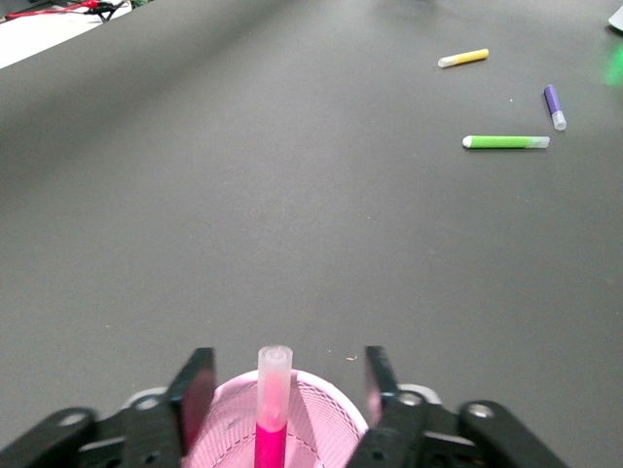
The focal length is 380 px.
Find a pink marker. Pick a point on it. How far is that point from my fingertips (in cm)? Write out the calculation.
Where the fingertips would meet: pixel (290, 381), depth ≈ 16.4 cm
Pink marker: pixel (271, 414), depth ≈ 17.5 cm
Ahead = object depth - fingertip depth = 17.5 - 16.4 = 1.1 cm
Right of the fingertips ≈ -1.0 cm
Down from the fingertips ≈ 2.0 cm
Straight-line distance = √(ahead² + right² + down²) = √(1.1² + (-1.0)² + 2.0²) = 2.5 cm
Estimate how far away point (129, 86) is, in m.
0.509
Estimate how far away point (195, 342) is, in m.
0.286
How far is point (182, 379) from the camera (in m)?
0.131
